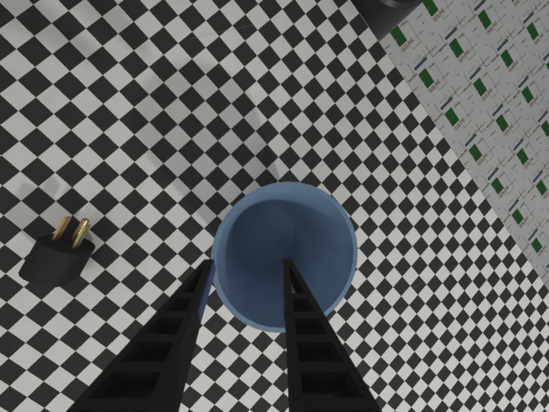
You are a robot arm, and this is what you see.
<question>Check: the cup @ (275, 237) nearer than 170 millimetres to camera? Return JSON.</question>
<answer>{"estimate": false}</answer>
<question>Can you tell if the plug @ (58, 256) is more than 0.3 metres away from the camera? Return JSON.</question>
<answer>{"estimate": false}</answer>
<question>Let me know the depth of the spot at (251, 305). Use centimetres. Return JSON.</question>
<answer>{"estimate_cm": 15.2}</answer>
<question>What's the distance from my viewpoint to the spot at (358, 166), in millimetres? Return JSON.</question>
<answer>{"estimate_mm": 237}</answer>
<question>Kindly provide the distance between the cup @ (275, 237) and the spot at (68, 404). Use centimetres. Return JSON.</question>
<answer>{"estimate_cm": 21.0}</answer>
